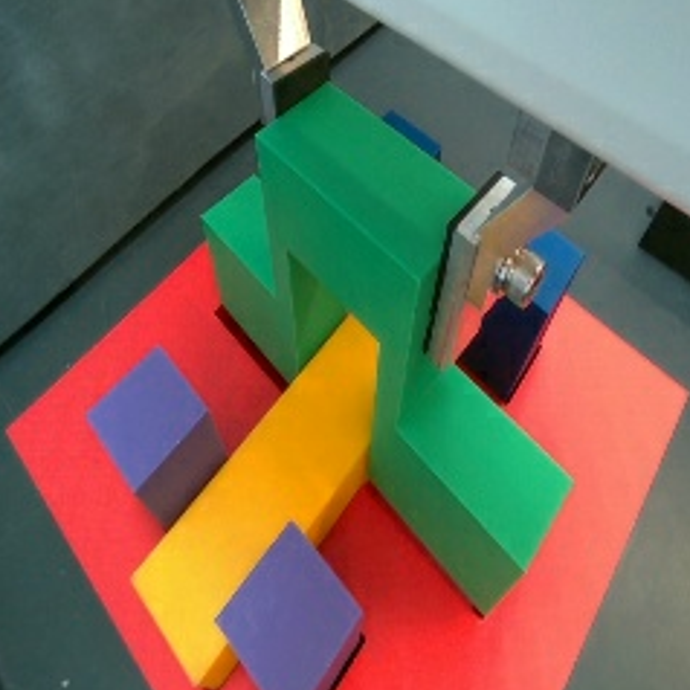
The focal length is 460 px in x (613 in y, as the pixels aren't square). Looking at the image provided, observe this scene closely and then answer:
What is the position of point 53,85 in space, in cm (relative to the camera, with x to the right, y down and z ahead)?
(-18.8, -12.6, 28.9)

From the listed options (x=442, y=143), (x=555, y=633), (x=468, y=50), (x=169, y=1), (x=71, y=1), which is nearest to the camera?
(x=468, y=50)

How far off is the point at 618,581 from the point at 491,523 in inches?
5.60

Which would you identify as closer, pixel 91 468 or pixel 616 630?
pixel 91 468

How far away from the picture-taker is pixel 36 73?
0.283 meters

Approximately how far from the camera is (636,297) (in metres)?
0.307

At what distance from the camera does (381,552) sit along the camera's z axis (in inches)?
7.32

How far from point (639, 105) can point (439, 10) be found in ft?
0.100

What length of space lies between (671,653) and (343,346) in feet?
0.642

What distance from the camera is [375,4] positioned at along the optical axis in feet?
0.255

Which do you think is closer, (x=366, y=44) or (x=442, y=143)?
(x=442, y=143)

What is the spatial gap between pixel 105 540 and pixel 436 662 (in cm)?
13.8

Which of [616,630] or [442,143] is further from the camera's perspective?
[442,143]

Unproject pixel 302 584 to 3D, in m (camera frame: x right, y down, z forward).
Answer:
(-0.012, 0.050, 0.126)

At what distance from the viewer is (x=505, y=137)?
373 mm

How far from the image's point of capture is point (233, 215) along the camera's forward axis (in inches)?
7.94

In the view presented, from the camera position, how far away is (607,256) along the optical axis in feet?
1.055

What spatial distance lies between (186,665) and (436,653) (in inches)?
3.55

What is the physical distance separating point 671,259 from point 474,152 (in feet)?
0.494

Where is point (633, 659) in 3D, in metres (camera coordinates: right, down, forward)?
(0.139, 0.114, 0.217)

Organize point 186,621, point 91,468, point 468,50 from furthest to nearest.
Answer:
point 91,468 → point 186,621 → point 468,50

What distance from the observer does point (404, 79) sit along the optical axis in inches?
15.89

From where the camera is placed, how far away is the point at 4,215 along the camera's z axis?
0.915 ft
